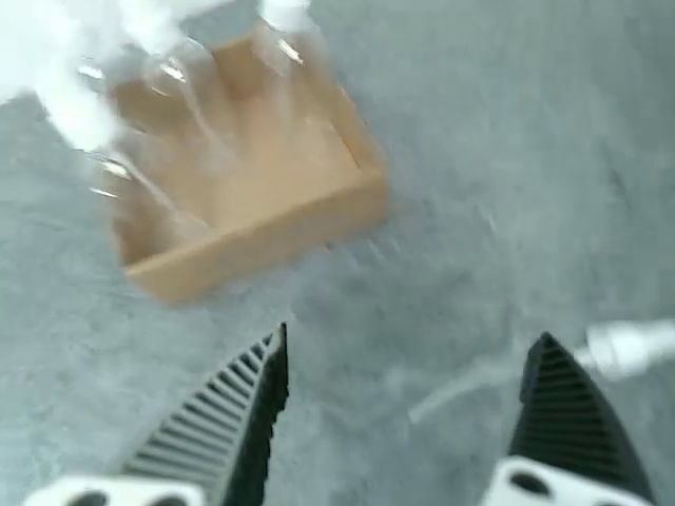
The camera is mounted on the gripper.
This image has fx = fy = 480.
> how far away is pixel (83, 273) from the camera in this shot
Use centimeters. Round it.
32 cm.
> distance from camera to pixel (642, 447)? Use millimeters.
248 mm.
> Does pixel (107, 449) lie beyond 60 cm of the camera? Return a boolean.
False
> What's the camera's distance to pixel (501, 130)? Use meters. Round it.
0.34 m.
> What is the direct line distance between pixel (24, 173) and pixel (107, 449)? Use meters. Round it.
0.22 m.
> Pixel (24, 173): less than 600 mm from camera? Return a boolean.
True
